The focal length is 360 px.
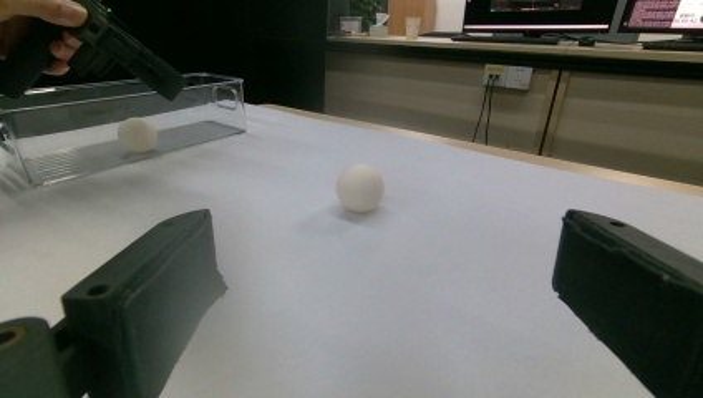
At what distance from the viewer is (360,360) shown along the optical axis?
0.568 ft

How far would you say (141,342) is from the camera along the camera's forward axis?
0.205 ft

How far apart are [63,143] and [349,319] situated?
0.338 meters

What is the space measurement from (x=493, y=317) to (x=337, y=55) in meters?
1.814

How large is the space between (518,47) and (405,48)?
1.566 ft

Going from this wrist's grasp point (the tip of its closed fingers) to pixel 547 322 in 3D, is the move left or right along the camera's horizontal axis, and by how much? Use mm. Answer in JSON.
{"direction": "right", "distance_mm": 98}

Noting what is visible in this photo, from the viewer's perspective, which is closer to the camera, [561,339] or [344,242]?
[561,339]

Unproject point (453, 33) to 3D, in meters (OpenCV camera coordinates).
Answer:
(0.507, -0.814, 1.775)

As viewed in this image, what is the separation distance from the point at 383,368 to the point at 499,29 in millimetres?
1818

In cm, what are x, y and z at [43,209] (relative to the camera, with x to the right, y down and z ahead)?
(-26.2, 1.0, 30.6)

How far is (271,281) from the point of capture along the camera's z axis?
0.736ft

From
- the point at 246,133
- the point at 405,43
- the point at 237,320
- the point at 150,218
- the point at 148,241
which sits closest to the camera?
the point at 148,241

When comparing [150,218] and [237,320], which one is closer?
[237,320]

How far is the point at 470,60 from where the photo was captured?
4.794 ft

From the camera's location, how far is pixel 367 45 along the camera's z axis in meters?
1.709

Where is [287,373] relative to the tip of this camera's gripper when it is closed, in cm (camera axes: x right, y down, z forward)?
(-3.8, 7.5, 5.4)

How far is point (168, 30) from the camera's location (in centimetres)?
102.6

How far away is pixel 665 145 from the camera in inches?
47.33

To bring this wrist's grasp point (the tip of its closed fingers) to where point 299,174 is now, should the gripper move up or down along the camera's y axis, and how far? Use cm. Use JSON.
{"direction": "up", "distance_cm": 3.1}

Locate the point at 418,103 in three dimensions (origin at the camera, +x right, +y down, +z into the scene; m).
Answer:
(0.311, -0.436, 1.657)

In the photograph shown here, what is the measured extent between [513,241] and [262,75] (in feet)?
4.065

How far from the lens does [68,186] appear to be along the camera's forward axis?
0.348 meters

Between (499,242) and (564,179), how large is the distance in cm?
16.0

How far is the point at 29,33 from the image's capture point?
29.2cm

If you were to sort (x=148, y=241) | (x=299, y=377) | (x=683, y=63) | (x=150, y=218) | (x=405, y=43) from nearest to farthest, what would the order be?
(x=148, y=241), (x=299, y=377), (x=150, y=218), (x=683, y=63), (x=405, y=43)

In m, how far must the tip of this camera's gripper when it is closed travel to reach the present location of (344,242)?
0.152

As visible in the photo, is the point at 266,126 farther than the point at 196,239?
Yes
